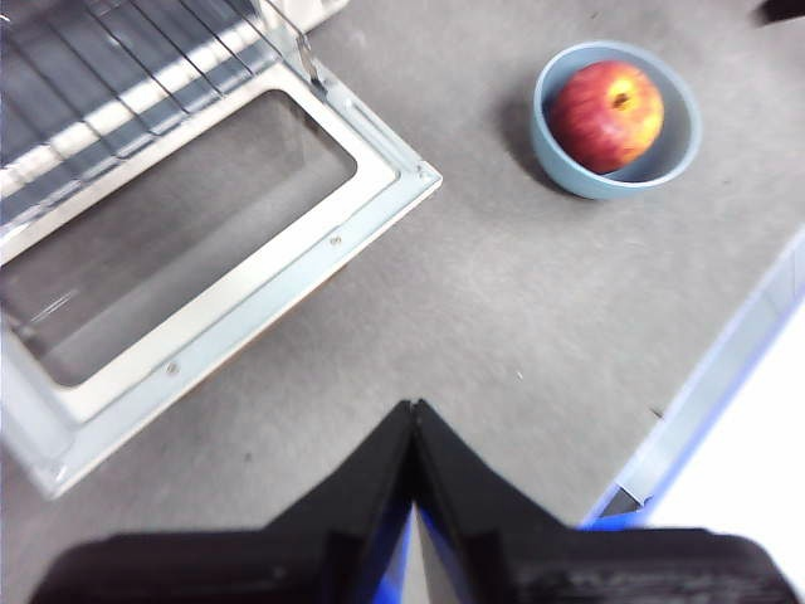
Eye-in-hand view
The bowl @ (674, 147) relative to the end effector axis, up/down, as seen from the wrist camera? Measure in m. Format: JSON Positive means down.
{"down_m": -0.03}

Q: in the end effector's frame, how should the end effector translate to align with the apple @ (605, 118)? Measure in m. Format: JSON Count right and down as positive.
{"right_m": 0.13, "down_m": -0.05}

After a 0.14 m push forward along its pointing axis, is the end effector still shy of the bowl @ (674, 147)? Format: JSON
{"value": true}

